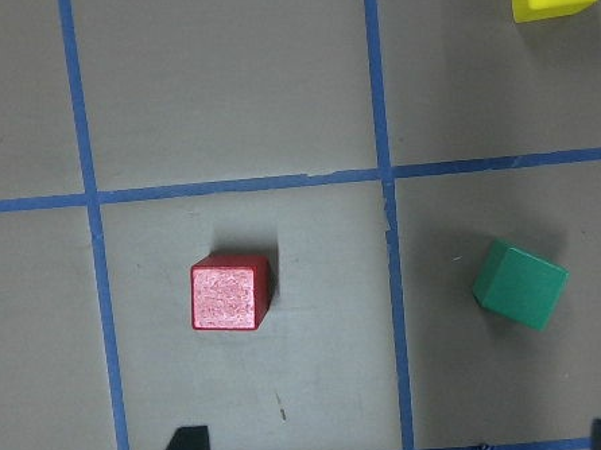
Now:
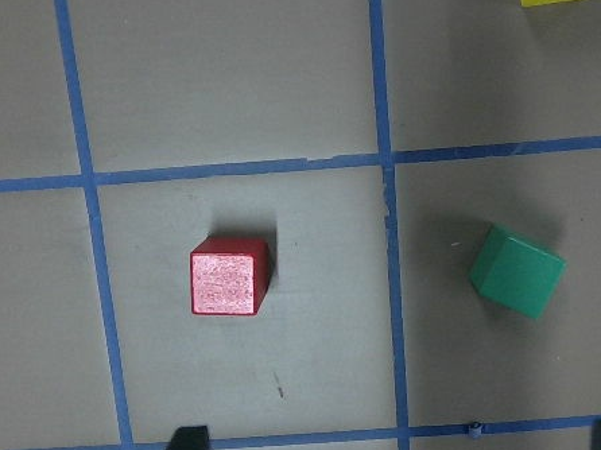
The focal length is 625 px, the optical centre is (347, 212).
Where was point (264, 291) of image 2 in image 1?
[266, 308]
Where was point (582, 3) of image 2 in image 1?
[575, 18]
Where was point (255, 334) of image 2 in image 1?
[256, 353]
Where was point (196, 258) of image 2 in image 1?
[196, 272]
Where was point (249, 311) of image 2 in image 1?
[250, 326]
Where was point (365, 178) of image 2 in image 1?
[366, 193]
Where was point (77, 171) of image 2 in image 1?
[80, 190]
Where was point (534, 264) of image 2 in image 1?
[536, 274]
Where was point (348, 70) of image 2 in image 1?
[346, 87]
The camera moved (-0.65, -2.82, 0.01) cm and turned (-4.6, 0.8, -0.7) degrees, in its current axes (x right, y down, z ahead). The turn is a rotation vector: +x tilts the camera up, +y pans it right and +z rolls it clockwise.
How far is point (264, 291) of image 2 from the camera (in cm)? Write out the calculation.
Same point in image 1: (266, 308)
Lens distortion: small
Without the rotation = (266, 308) rotated by (4.6, -0.8, 0.7) degrees = (257, 256)
Shift in y = 256 - 291 = -35 px
Pixels from centre = 256 - 212 = 44 px
Depth = (focal length × move down - pixels from centre × move ahead) / shift = (625 × (-2.82) - 44 × 0.01) / (-35) = (-1762.5 - 0.44) / (-35) = -1762.94 / (-35) = 50.4 cm
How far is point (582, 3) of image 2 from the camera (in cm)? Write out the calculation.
Same point in image 1: (575, 18)
Lens distortion: small
Without the rotation = (575, 18) rotated by (4.6, -0.8, 0.7) degrees = (574, -35)
Shift in y = -35 - 3 = -38 px
Pixels from centre = -35 - 212 = -247 px
Depth = (focal length × move down - pixels from centre × move ahead) / shift = (625 × (-2.82) - (-247) × 0.01) / (-38) = (-1762.5 - (-2.47)) / (-38) = -1760.03 / (-38) = 46.3 cm
